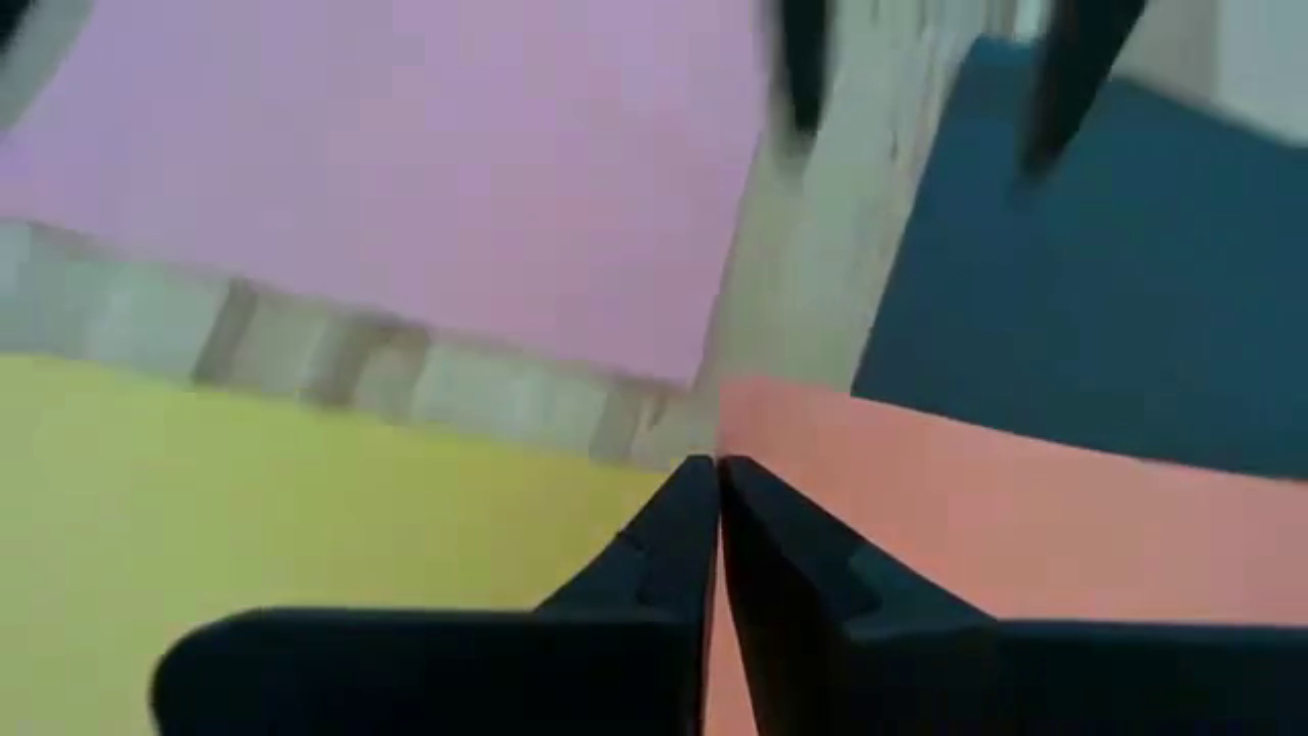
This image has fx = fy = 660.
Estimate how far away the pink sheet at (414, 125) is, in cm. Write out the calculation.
True size ~ 31.0 cm
Endpoints: (71, 49), (738, 197)
Size in pixels = sqrt((738 - 71)**2 + (197 - 49)**2) = 683 px
Distance from the camera = focal length * true size / size in pixels = 660 * 31.0 / 683 = 30.0 cm
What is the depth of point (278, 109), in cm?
29.2
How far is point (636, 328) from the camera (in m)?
0.268
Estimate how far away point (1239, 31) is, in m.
0.309
